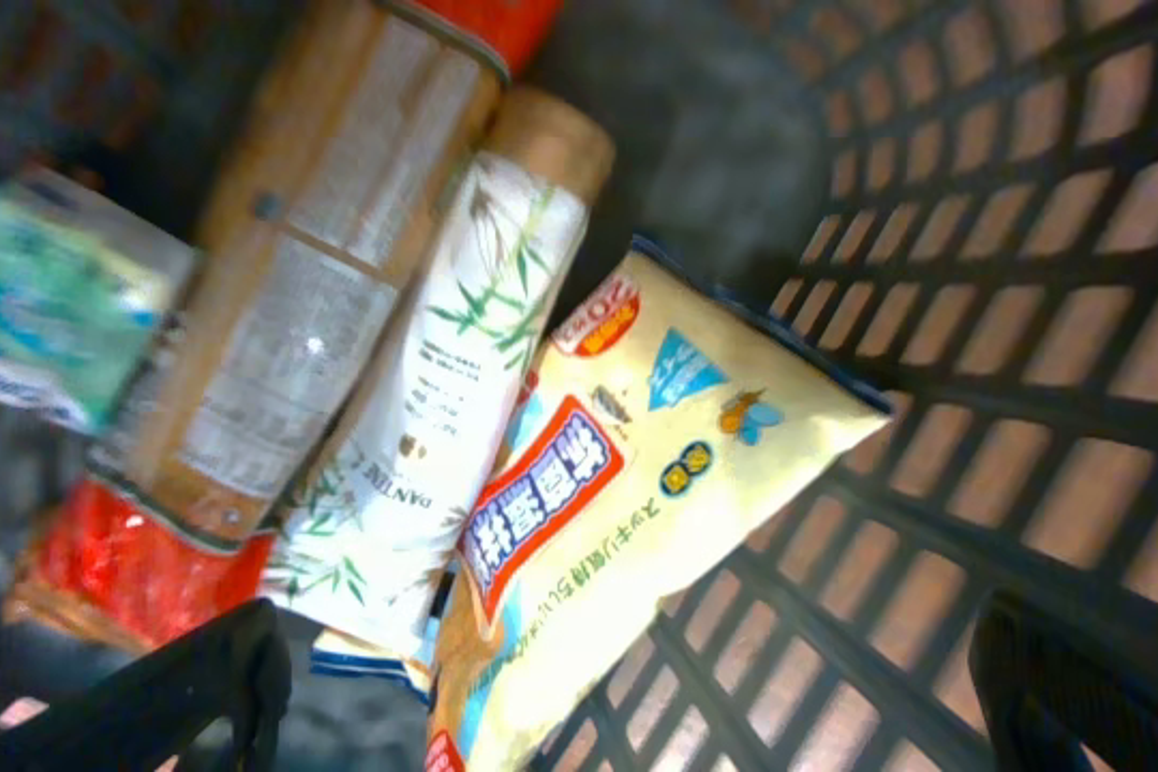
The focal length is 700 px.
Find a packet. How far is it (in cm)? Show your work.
Position in the image: (78, 277)
Edge pixels: (1, 401), (102, 198)
Apparent size = √((102 − 1)² + (401 − 198)²) = 227 px
True size ≈ 7.3 cm
Distance = focal length × true size / apparent size = 700 × 7.3 / 227 = 22.5 cm
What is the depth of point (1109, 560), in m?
0.12
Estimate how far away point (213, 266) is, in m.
0.22
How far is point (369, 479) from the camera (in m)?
0.24
